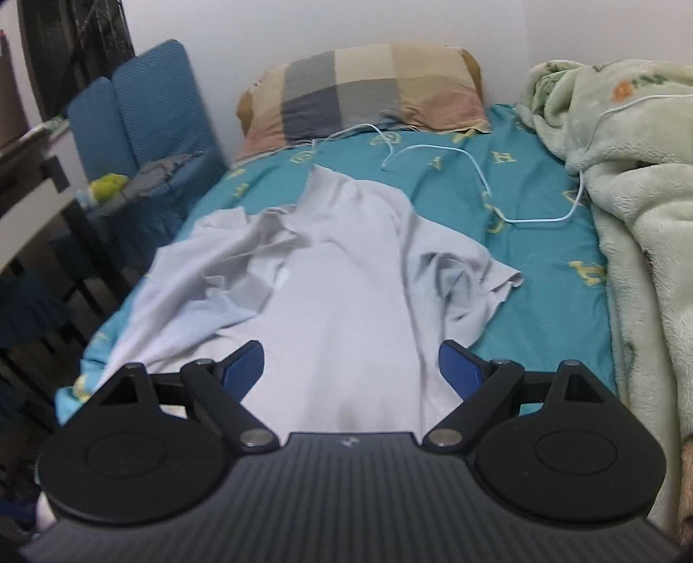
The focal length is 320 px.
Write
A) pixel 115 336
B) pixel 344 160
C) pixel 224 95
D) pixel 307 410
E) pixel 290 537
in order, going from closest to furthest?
pixel 290 537 < pixel 307 410 < pixel 115 336 < pixel 344 160 < pixel 224 95

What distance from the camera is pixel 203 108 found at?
109.6cm

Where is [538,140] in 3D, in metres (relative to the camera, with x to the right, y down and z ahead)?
(0.408, -0.283, 0.581)

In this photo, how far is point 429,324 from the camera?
0.802 feet

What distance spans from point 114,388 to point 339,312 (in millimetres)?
245

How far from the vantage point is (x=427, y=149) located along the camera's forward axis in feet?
2.068

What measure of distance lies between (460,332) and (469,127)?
2.129 ft

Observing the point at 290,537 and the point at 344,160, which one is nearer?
the point at 290,537

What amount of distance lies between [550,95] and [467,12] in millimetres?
658

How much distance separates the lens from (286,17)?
0.874m

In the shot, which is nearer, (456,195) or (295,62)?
(456,195)

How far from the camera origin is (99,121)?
956 mm

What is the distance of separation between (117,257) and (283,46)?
964mm

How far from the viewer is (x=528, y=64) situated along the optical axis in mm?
929

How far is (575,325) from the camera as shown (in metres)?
0.257

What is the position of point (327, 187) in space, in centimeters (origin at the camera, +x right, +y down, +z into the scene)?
(-3.6, -11.9, 46.0)

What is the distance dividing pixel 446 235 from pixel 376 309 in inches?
5.24

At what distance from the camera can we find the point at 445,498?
41 millimetres

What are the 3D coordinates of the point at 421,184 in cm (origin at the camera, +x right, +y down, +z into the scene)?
(11.3, -13.9, 50.9)

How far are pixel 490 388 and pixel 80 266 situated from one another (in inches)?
55.52

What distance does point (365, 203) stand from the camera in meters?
0.436

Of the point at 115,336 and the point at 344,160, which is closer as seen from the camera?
the point at 115,336

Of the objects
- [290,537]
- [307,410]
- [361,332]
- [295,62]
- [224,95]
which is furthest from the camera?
[224,95]
